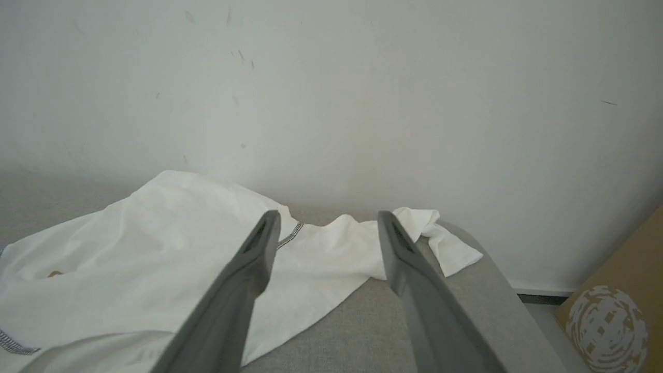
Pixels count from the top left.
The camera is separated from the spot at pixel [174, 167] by 539 mm.
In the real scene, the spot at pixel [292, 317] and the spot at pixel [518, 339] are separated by 255 mm, point to point.
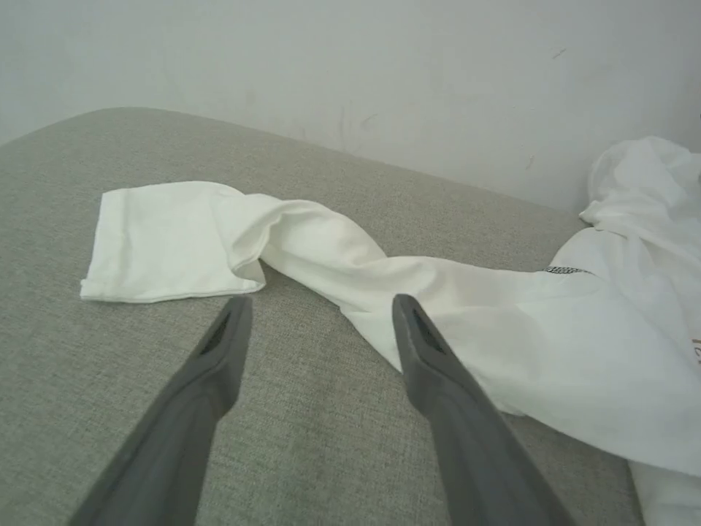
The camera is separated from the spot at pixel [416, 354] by 82 mm.
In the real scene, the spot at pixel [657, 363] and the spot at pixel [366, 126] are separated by 448 mm, point to point.
